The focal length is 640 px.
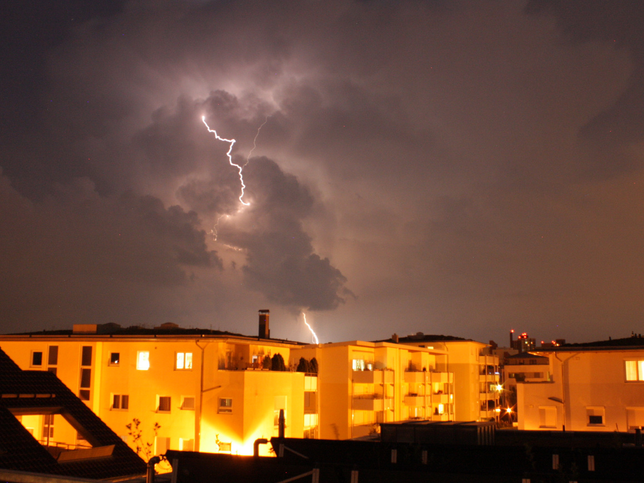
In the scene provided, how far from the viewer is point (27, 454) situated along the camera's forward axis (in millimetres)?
22455

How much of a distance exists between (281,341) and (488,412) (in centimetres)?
3466

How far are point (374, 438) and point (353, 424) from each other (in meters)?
19.9

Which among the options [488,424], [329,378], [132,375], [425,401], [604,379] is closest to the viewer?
[488,424]

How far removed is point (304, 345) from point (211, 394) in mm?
12866

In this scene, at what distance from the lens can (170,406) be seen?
38.1m

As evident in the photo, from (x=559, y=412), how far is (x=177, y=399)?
70.3ft

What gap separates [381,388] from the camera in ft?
163

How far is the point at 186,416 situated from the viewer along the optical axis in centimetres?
3765

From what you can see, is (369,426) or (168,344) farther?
(369,426)

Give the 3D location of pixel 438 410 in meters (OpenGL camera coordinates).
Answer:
(11.01, -15.94, -61.26)

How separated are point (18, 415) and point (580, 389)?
89.7 ft

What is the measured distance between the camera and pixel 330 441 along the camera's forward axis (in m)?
13.5

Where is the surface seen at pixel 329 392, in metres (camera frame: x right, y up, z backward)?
(0.51, -10.90, -46.80)

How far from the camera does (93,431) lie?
88.7 ft

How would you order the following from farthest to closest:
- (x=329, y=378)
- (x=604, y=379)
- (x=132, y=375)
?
(x=329, y=378) → (x=132, y=375) → (x=604, y=379)

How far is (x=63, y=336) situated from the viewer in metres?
42.8

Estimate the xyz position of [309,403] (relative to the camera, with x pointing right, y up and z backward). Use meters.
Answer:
(-0.87, -11.42, -45.47)

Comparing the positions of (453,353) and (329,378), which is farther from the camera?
(453,353)

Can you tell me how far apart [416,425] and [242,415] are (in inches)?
779

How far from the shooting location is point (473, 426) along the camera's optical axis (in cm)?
1843

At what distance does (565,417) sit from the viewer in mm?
34409
